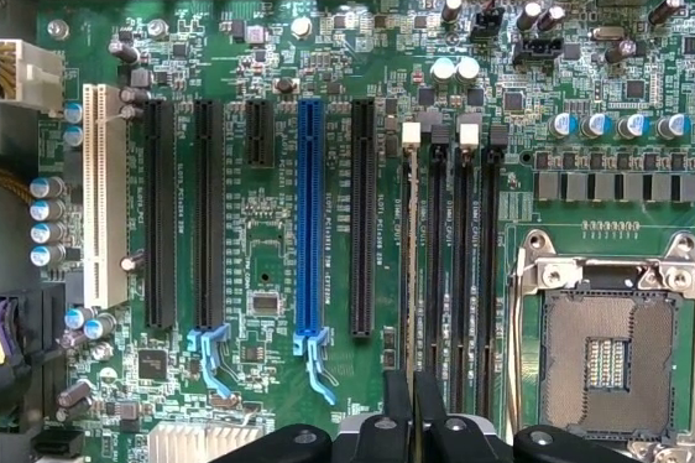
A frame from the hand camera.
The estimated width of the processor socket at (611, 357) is 4.9 cm.
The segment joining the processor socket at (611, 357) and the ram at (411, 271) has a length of 8.6 cm.
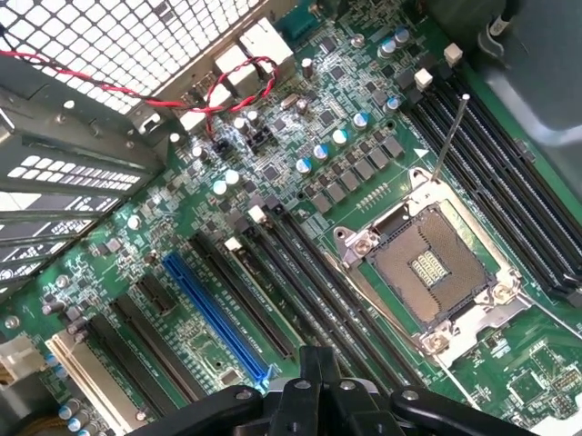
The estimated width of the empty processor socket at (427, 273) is 5.0 cm.
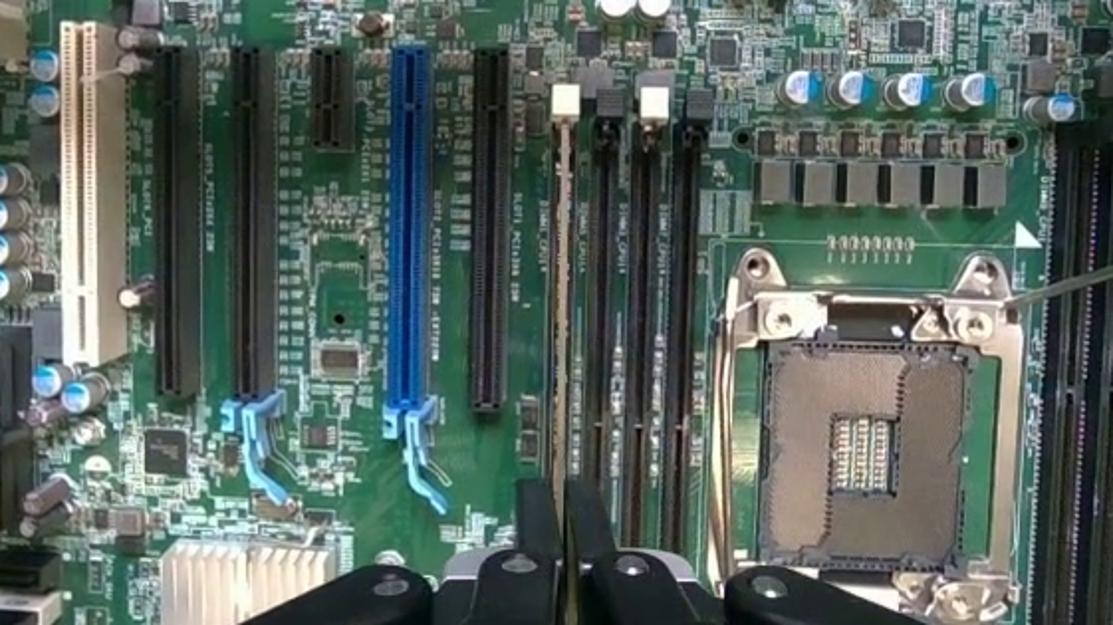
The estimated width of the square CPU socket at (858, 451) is 5.1 cm.
